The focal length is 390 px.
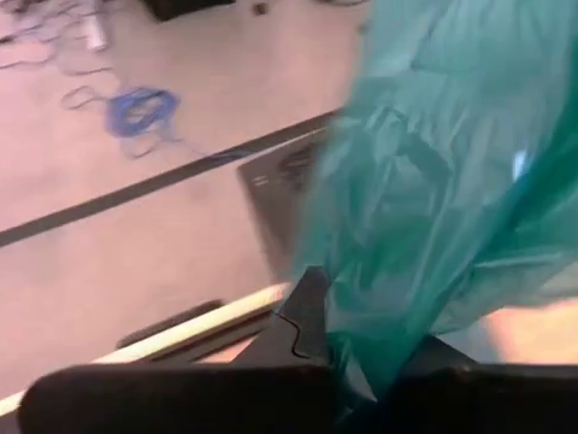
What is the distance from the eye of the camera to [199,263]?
1325 mm

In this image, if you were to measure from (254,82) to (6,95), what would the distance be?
4.005 ft

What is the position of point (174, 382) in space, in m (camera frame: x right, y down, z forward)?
(-0.010, 0.015, 0.034)

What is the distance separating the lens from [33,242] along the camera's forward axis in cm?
142.9

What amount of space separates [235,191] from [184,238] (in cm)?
25.9

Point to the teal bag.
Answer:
[487,181]

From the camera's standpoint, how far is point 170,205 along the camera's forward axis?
1.47 meters

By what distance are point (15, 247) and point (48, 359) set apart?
481 millimetres

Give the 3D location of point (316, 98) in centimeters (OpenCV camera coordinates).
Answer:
(12.2, -53.0, 174.5)

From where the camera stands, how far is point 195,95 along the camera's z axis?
5.924ft

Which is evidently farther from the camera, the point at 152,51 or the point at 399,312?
the point at 152,51

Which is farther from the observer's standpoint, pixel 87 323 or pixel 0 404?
pixel 87 323

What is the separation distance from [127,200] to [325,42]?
123.3cm

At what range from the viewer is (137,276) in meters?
1.31

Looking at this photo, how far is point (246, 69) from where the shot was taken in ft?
6.20

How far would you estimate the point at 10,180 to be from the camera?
1.61 metres

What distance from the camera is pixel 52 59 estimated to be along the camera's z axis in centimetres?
204.2

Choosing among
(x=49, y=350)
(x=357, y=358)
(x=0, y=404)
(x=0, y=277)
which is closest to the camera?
(x=357, y=358)
